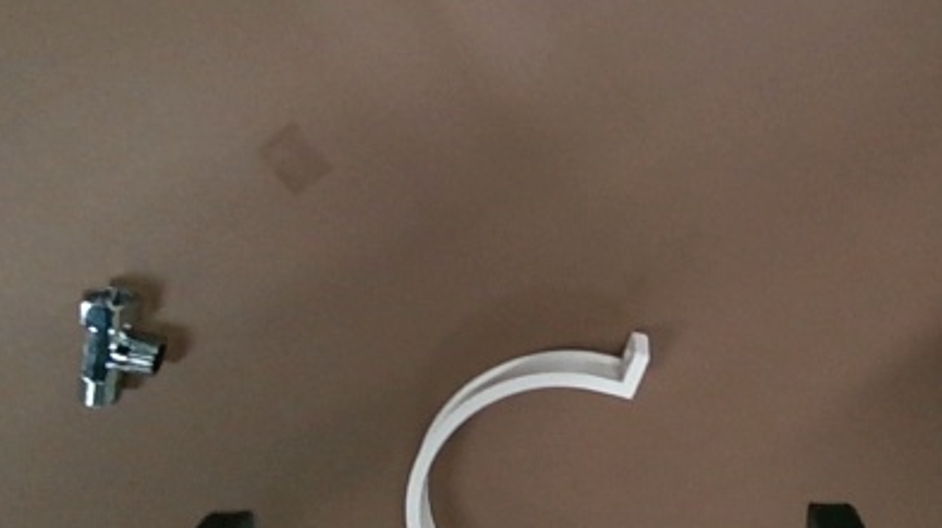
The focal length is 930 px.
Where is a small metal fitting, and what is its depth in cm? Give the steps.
Pixel: (115, 345)
Edge pixels: (83, 348), (166, 345)
Size in pixels = √((166 - 83)² + (348 - 345)²) = 83 px
Physical size ≈ 3.8 cm
Distance from the camera = focal length · physical size / size in pixels = 930 · 3.8 / 83 = 42.6 cm
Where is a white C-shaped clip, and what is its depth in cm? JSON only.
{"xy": [419, 507], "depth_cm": 47.5}
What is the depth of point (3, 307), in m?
0.460
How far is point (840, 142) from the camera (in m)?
0.456
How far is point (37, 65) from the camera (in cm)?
43.5
